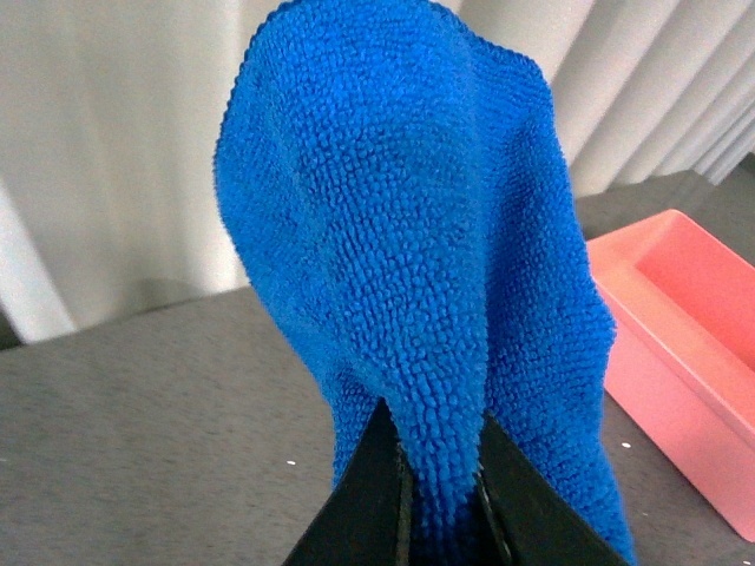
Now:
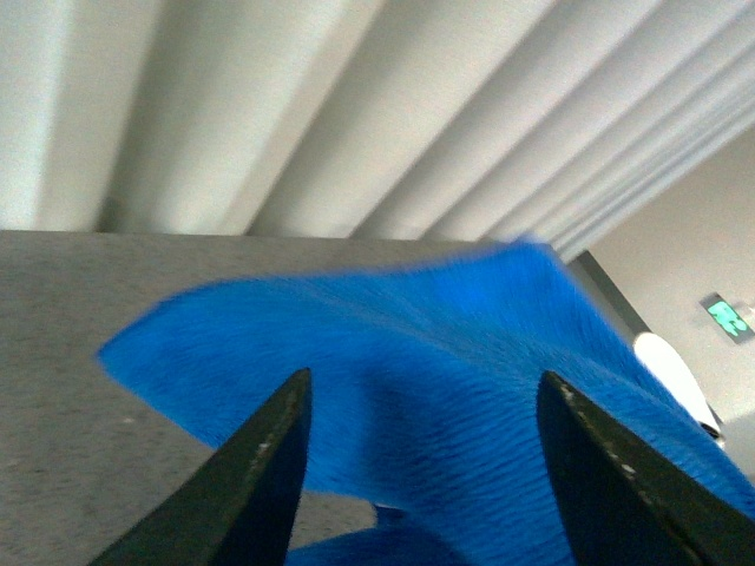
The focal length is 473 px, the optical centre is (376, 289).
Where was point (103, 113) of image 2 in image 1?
hidden
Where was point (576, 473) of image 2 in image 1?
on the gripper
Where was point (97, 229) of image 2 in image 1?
hidden
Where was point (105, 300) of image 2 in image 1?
hidden
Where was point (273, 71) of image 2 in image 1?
hidden
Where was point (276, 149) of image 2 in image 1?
hidden
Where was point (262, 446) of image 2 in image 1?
on the gripper
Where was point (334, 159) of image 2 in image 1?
hidden
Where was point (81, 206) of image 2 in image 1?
hidden
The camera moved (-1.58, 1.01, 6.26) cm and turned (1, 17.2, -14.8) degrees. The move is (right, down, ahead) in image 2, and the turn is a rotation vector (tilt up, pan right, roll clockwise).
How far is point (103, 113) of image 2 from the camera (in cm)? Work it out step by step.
In image 1: hidden, so can't triangulate
Depth ≈ 32.8 cm
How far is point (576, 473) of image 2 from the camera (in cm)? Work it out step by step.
In image 1: it moves with the camera, so can't triangulate
Depth ≈ 8.4 cm
